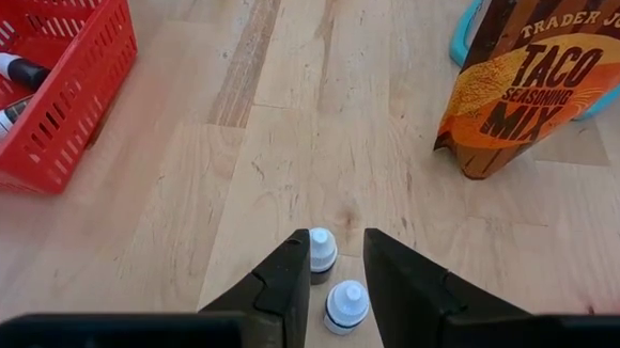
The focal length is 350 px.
Q: Where in the image do you see a tiny white-capped bottle, and how far from the camera (in cm)?
A: (x=347, y=305), 13 cm
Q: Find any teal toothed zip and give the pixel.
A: This photo doesn't show any teal toothed zip.
